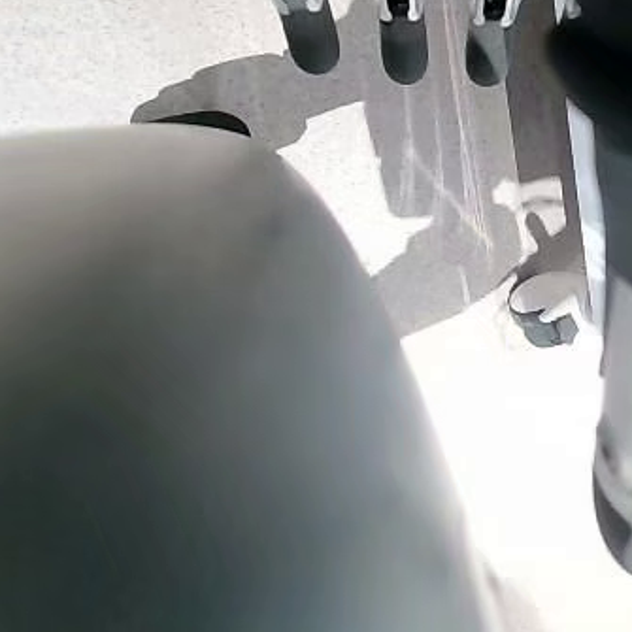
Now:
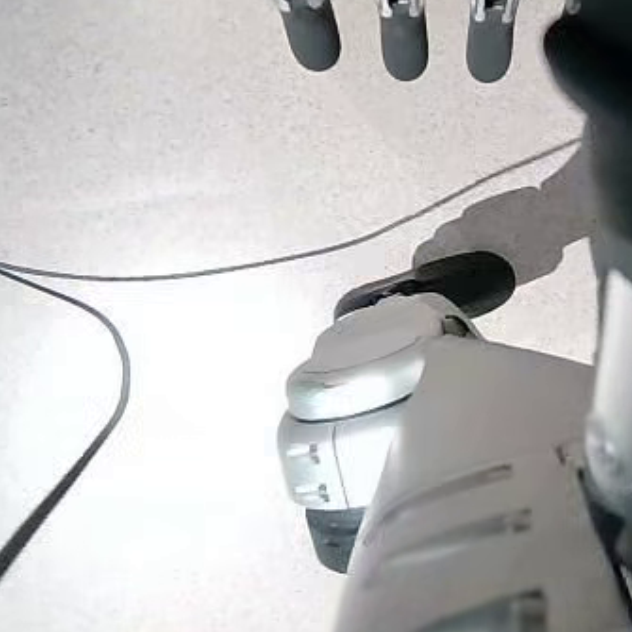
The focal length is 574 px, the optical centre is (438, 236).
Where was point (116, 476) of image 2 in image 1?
out of view
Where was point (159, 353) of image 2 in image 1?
out of view
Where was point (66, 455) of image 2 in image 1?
out of view
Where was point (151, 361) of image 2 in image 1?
out of view
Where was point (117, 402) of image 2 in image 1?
out of view
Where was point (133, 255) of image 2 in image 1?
out of view
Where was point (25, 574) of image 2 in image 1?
out of view
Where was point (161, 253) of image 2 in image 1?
out of view
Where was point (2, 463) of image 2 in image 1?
out of view
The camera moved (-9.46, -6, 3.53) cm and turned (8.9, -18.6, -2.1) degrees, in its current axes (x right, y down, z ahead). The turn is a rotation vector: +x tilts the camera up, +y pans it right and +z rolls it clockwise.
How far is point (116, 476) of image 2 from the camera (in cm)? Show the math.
Same point in image 1: out of view, so can't triangulate
Depth ≈ 55.4 cm
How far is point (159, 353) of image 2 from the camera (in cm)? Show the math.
Same point in image 1: out of view, so can't triangulate
Depth ≈ 56.3 cm
